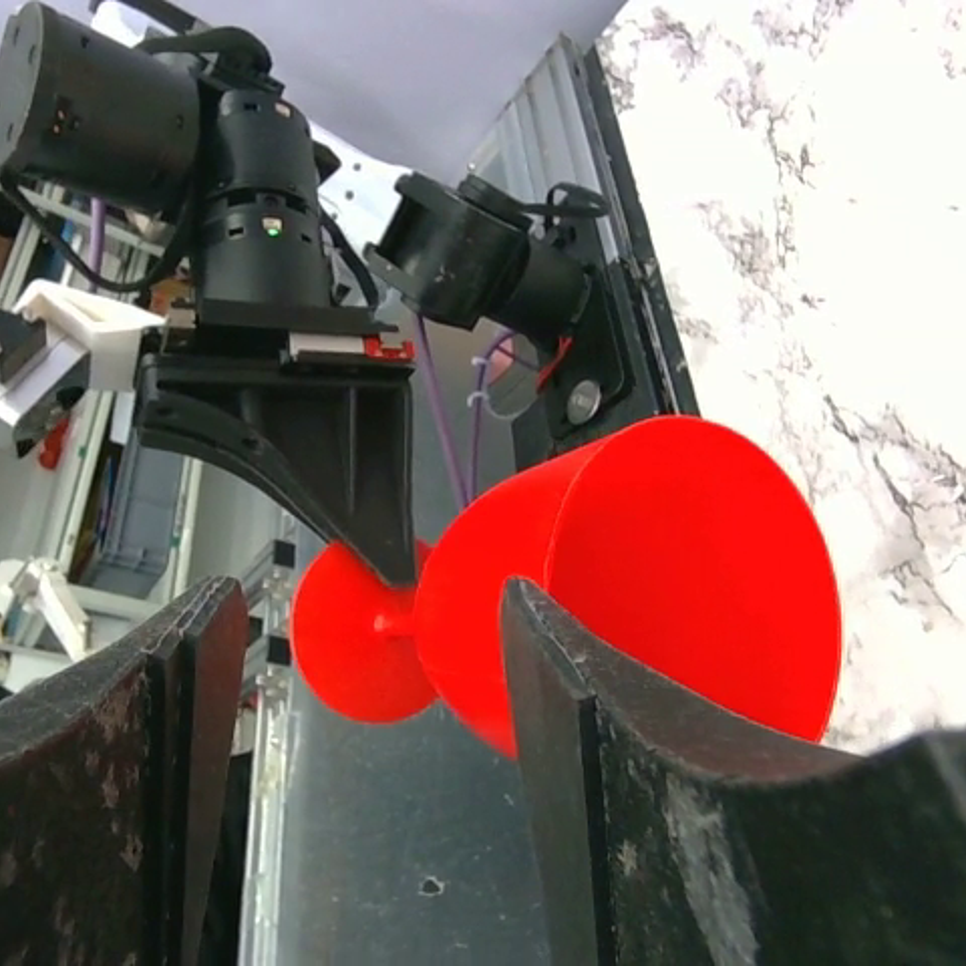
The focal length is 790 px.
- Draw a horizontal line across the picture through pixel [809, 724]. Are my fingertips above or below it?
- The fingertips appear above pixel [809, 724] in the picture.
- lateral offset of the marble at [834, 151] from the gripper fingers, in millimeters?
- 231mm to the right to line up with the marble at [834, 151].
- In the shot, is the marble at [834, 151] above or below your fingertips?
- The marble at [834, 151] appears above the fingertips in the shot.
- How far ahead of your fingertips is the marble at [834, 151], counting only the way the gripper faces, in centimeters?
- Approximately 31.0cm.
